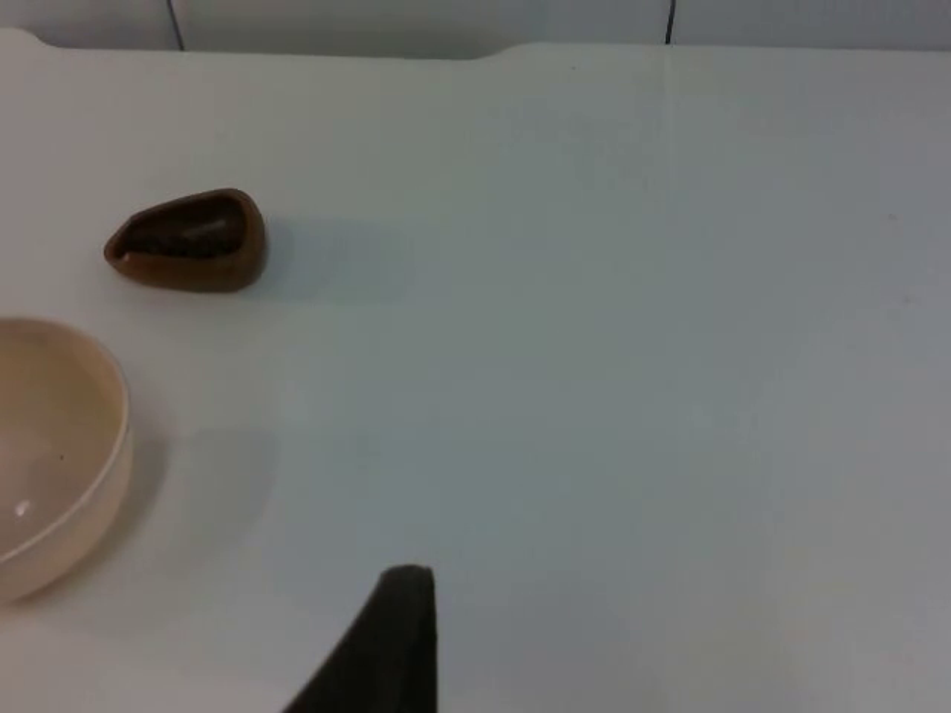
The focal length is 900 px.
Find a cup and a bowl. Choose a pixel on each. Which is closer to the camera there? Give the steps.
Cup: pixel (189, 242), depth ≈ 55.1 cm
Bowl: pixel (52, 452), depth ≈ 47.0 cm
Depths: 47.0 < 55.1
Answer: bowl
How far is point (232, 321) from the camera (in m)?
0.533
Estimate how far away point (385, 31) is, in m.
0.732
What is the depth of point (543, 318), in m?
0.527
